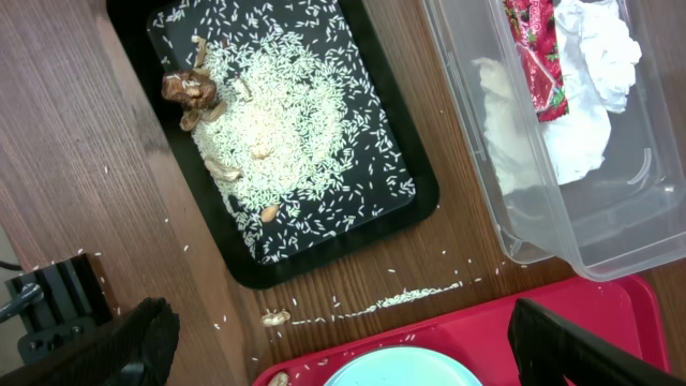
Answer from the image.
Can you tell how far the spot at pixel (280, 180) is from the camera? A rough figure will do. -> The spot at pixel (280, 180) lies at roughly 32 centimetres from the camera.
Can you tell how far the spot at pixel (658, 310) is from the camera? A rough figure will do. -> The spot at pixel (658, 310) lies at roughly 34 centimetres from the camera.
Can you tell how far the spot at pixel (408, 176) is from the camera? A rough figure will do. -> The spot at pixel (408, 176) lies at roughly 32 centimetres from the camera.
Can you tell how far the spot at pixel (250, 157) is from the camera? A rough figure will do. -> The spot at pixel (250, 157) lies at roughly 32 centimetres from the camera.
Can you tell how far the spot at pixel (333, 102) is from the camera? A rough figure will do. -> The spot at pixel (333, 102) lies at roughly 32 centimetres from the camera.
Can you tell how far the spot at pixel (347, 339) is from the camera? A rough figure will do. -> The spot at pixel (347, 339) lies at roughly 34 centimetres from the camera.
